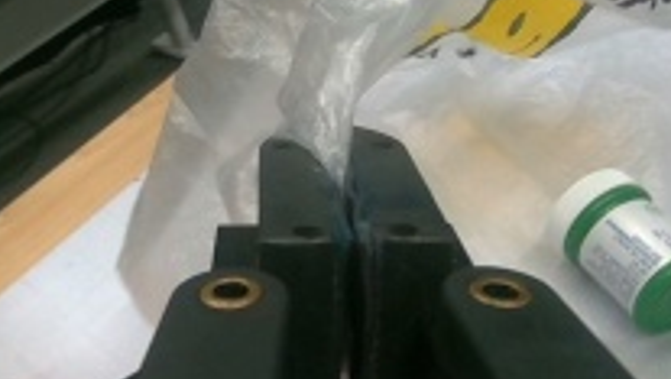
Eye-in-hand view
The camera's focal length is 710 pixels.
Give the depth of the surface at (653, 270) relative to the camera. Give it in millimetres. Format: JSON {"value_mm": 242}
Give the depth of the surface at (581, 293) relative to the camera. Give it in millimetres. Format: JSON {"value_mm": 284}
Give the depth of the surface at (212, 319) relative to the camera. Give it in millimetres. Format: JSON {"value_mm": 74}
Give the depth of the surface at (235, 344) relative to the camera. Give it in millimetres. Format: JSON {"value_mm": 70}
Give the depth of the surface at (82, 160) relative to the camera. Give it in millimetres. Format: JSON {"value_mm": 475}
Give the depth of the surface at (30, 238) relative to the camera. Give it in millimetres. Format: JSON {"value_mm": 425}
